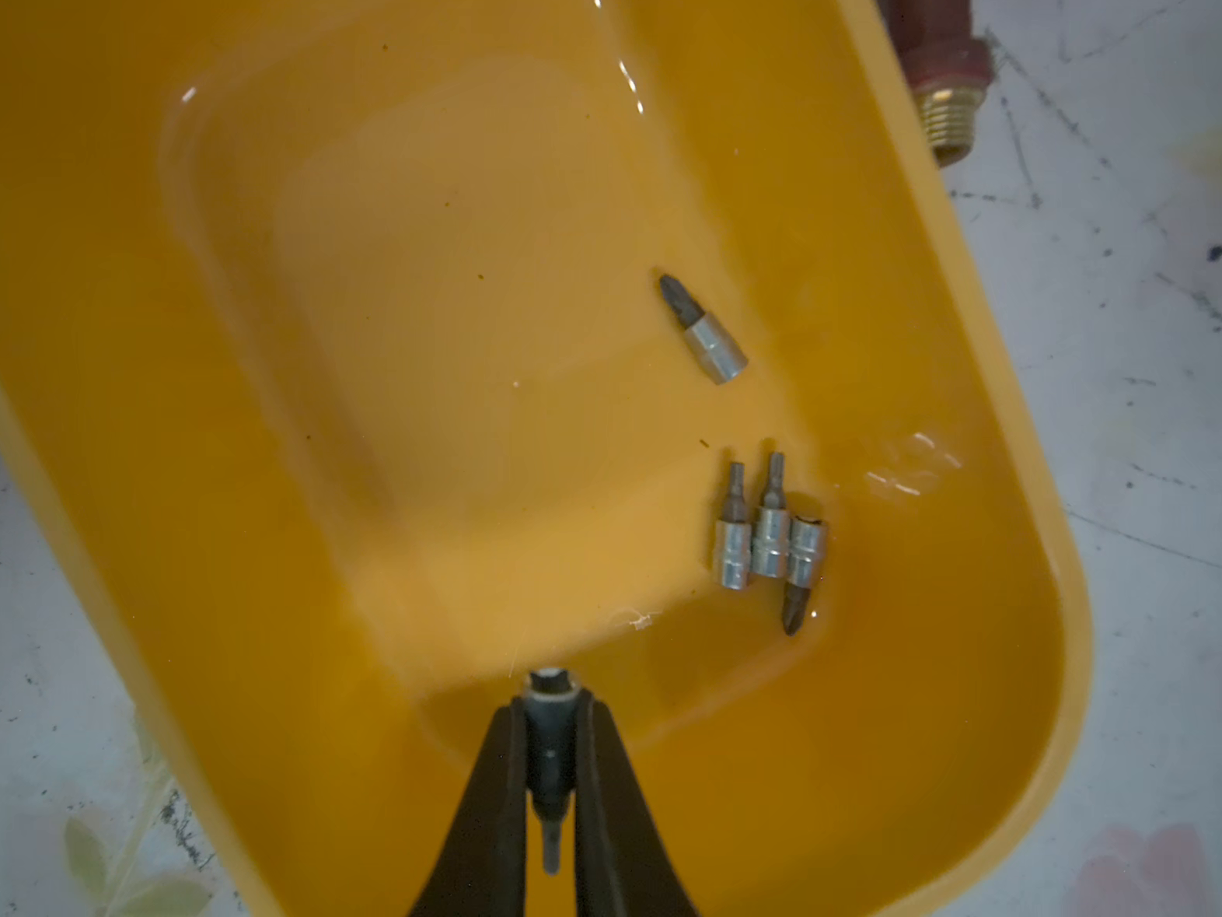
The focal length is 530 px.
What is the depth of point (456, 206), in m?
0.149
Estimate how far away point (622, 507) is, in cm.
15.7
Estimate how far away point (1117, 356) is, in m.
0.159
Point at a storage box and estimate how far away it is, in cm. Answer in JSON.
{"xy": [55, 307], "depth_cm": 10.5}
